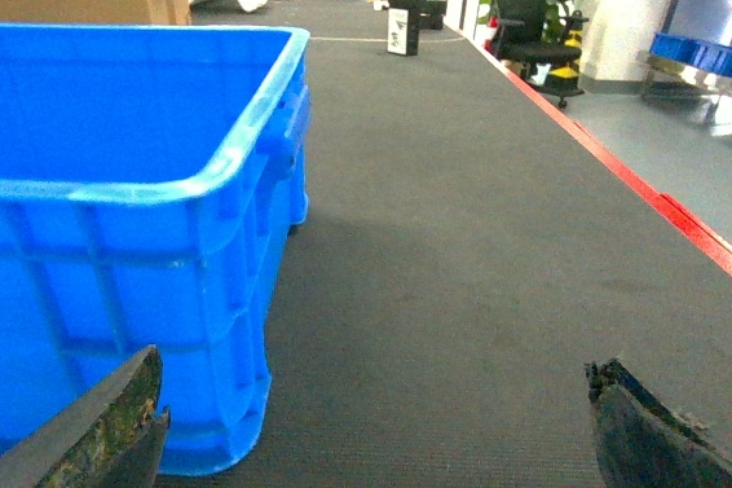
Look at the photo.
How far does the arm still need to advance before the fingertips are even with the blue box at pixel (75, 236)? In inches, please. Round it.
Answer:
3
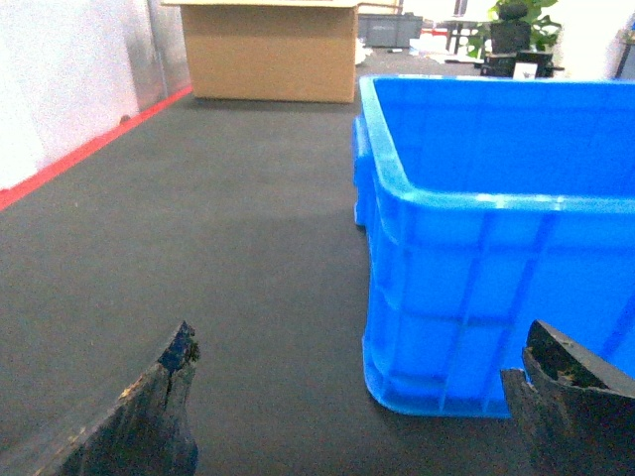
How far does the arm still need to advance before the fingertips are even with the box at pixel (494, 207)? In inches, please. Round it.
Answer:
4
